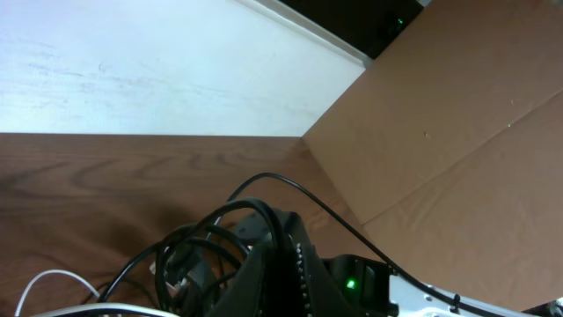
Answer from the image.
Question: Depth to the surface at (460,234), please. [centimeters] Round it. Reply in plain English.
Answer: The range from the camera to the surface at (460,234) is 84 centimeters.

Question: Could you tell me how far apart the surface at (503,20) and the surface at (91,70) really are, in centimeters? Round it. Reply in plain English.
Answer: Taking depth into account, the surface at (503,20) and the surface at (91,70) are 96 centimeters apart.

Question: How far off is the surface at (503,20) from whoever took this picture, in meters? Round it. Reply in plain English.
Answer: The range from the camera to the surface at (503,20) is 0.75 meters.

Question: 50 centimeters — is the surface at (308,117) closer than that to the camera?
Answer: no

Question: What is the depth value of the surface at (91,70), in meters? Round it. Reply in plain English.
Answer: Seen from the camera, the surface at (91,70) lies at a depth of 0.46 meters.

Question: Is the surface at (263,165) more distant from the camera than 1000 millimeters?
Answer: no

